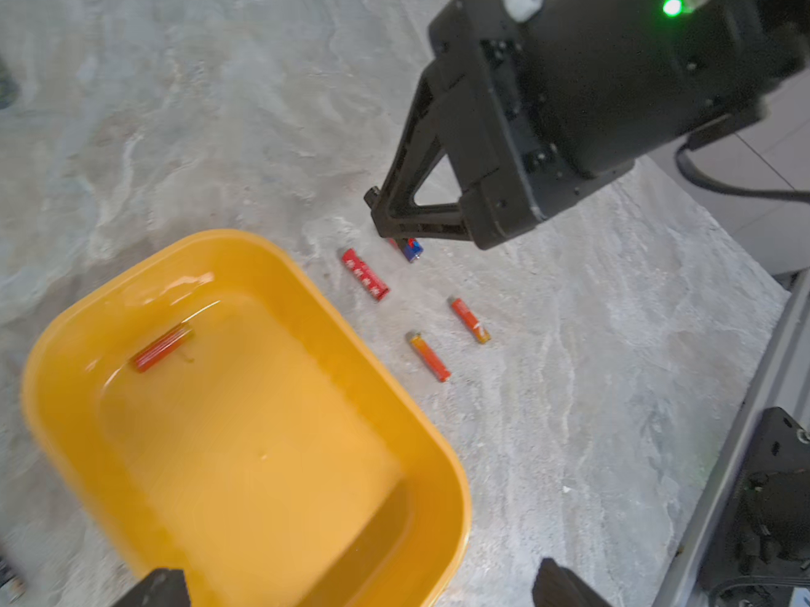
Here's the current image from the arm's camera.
the yellow tray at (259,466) L/R of the gripper	left
left/right shift for the orange battery at (419,343)	right: 4.2 cm
the orange battery at (419,343) depth along approach from fingertips	23.4 cm
